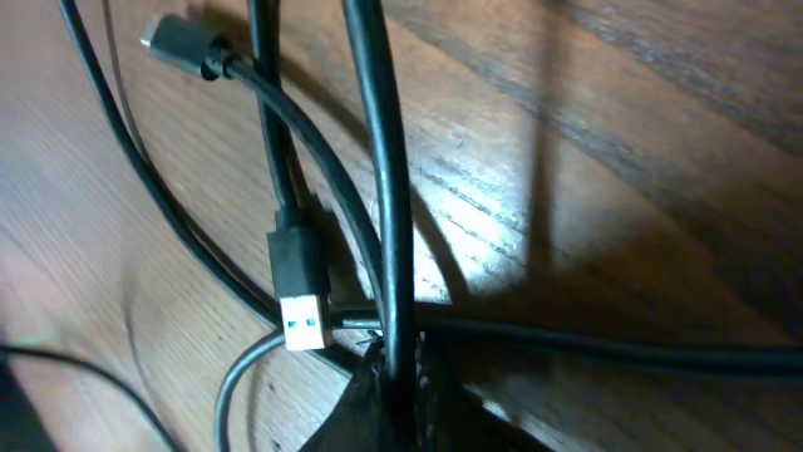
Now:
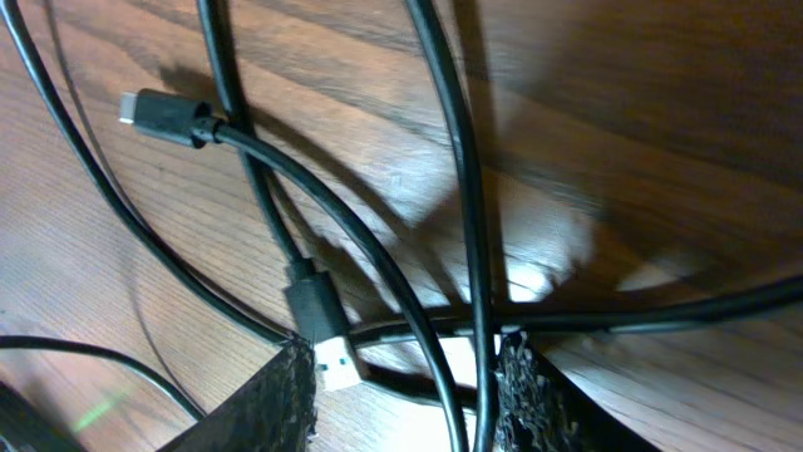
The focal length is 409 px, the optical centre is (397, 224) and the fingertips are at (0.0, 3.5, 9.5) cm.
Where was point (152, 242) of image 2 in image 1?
[148, 176]
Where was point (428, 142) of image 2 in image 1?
[513, 105]
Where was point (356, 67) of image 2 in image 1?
[453, 0]
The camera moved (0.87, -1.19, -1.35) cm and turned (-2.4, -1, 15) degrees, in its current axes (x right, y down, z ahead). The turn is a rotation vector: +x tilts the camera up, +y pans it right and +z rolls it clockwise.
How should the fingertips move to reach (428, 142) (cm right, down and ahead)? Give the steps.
Same point in image 1: (513, 105)
Lens distortion: small
Corrected for the turn = (513, 105) rotated by (2.4, 1, -15) degrees = (485, 58)
Shift in y = 58 - 142 = -84 px
Pixels from centre = 58 - 224 = -166 px
Depth = (focal length * move down - pixels from centre * move ahead) / shift = (409 * (-1.19) - (-166) * (-1.35)) / (-84) = (-486.71 - 224.1) / (-84) = -710.81 / (-84) = 8.5 cm
Right of the camera = (x - centre x) * depth / focal length = (428 - 397) * 8.5 / 409 = 0.6 cm
Down from the camera = (y - centre y) * depth / focal length = (142 - 224) * 8.5 / 409 = -1.7 cm
From the fingertips = (right, down, depth) - fingertips = (0.6, -1.7, 8.5) - (0.0, 3.5, 9.5) = (0.6, -5.2, -1.0) cm
Would closing now pinch that exact spot? no
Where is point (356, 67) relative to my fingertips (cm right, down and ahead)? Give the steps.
Same point in image 1: (453, 0)
Lens distortion: small
Corrected for the turn = (453, 0) rotated by (2.4, 1, -15) degrees = (398, -31)
Shift in y = -31 - 67 = -98 px
Pixels from centre = -31 - 224 = -255 px
Depth = (focal length * move down - pixels from centre * move ahead) / shift = (409 * (-1.19) - (-255) * (-1.35)) / (-98) = (-486.71 - 344.25) / (-98) = -830.96 / (-98) = 8.5 cm
Right of the camera = (x - centre x) * depth / focal length = (356 - 397) * 8.5 / 409 = -0.9 cm
Down from the camera = (y - centre y) * depth / focal length = (67 - 224) * 8.5 / 409 = -3.3 cm
From the fingertips = (right, down, depth) - fingertips = (-0.9, -3.3, 8.5) - (0.0, 3.5, 9.5) = (-0.9, -6.8, -1.0) cm
Would closing now pinch that exact spot? no
